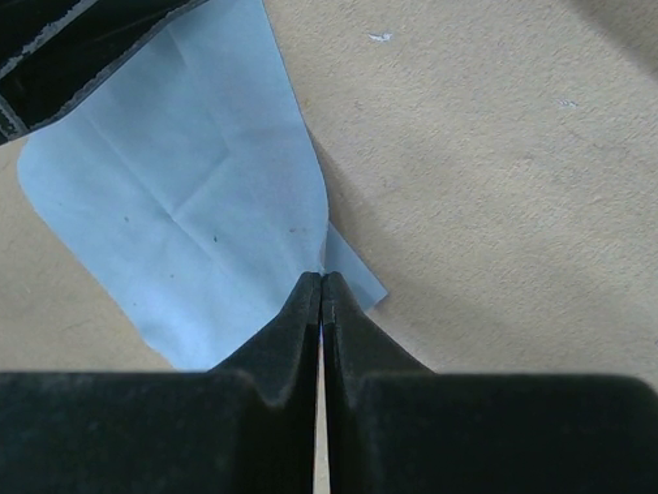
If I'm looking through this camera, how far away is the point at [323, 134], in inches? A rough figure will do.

6 in

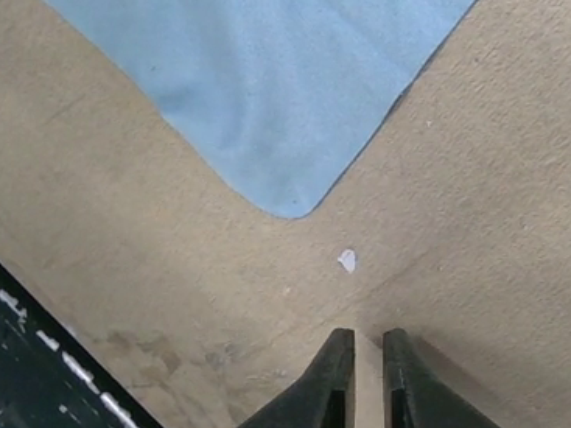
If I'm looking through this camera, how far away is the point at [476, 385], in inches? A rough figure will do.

6 in

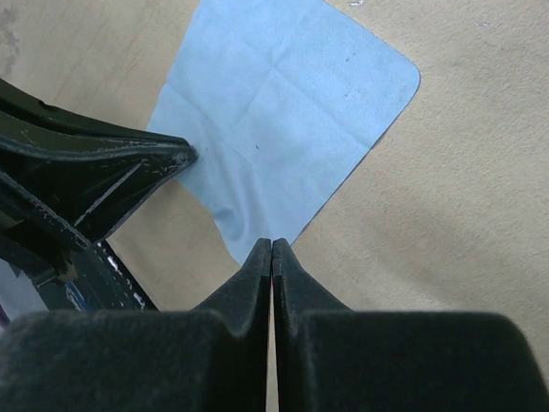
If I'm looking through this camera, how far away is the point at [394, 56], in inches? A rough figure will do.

7 in

